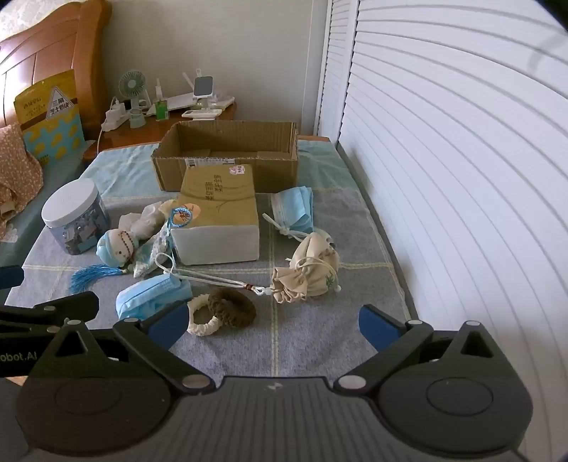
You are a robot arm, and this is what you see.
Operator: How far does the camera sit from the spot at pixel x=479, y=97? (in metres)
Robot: I'd estimate 0.149 m.
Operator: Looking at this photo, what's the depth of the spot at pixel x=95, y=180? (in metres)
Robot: The depth is 0.444 m.
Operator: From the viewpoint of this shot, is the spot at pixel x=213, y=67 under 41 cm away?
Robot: No.
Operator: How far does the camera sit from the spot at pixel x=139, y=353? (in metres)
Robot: That's 0.063 m.
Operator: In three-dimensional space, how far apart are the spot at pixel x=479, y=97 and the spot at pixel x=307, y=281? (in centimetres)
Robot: It's about 23.8 cm.
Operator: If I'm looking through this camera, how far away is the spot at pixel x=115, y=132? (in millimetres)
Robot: Looks like 755 mm.
